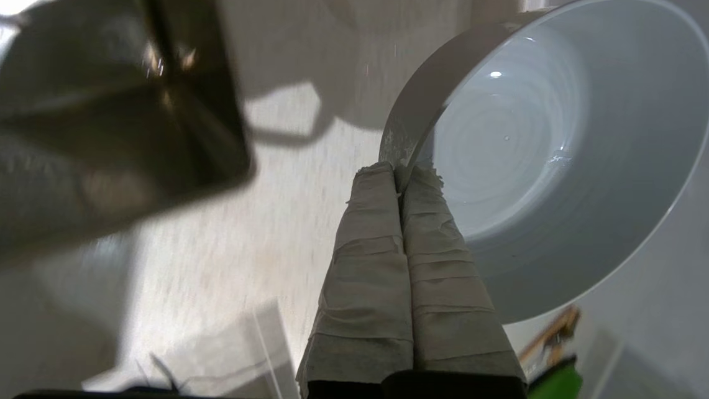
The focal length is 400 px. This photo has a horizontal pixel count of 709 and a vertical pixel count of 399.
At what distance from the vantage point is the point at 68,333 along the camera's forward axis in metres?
0.23

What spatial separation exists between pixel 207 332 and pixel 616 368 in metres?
0.73

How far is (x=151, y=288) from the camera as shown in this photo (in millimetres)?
248

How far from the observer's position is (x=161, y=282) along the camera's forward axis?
250mm

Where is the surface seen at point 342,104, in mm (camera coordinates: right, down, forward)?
(-8, -65, 273)

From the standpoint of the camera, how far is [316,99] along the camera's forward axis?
26.1 cm

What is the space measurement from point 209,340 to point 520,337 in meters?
0.44

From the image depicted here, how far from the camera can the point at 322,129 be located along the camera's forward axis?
27.1 cm

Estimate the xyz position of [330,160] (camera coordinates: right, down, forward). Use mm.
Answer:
(-16, -28, 283)

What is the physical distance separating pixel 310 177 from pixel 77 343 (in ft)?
0.57

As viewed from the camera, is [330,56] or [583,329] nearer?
[330,56]

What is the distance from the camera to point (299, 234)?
289 mm

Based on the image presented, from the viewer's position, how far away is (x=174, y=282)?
254 mm

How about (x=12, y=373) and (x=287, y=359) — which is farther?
(x=287, y=359)

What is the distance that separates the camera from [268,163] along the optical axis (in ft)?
0.84

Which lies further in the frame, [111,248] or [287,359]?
[287,359]

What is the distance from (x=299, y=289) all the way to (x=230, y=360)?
7.3 cm

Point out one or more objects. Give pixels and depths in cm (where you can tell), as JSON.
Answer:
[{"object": "sink", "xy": [99, 108]}, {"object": "counter", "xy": [217, 275], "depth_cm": 26.8}, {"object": "pale bluish bowl", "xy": [572, 151]}]
